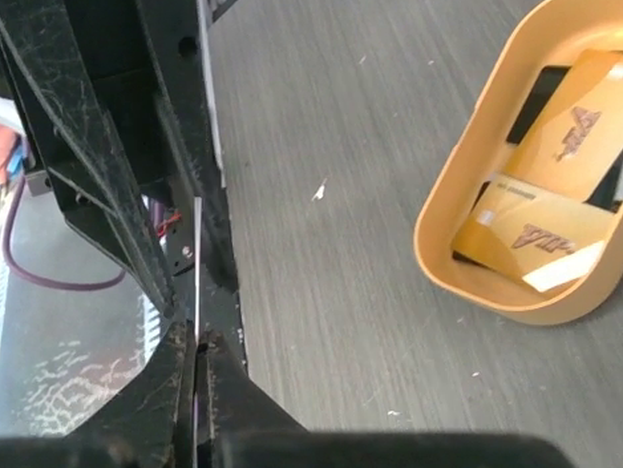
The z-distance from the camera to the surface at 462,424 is 0.345 meters.
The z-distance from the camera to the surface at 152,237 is 0.182 meters.
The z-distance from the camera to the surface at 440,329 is 0.376 meters.
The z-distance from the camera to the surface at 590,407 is 0.311 meters.
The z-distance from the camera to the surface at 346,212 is 0.460 meters.
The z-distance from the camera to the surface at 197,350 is 0.120 meters.
